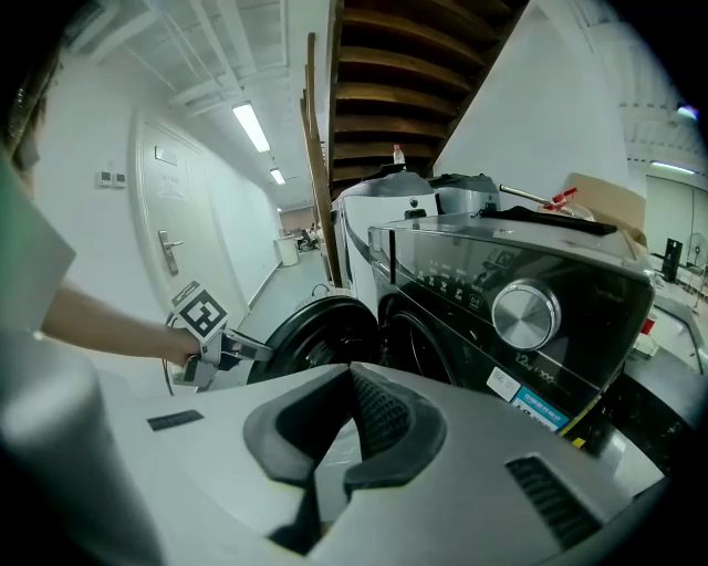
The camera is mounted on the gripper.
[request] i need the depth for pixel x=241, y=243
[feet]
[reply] around 7.2 ft
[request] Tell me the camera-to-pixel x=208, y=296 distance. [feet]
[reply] around 0.6 ft
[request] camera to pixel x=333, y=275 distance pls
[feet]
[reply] around 6.3 ft
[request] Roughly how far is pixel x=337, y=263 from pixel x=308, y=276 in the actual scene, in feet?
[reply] around 3.8 ft
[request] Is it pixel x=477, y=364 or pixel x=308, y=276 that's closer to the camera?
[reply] pixel x=477, y=364
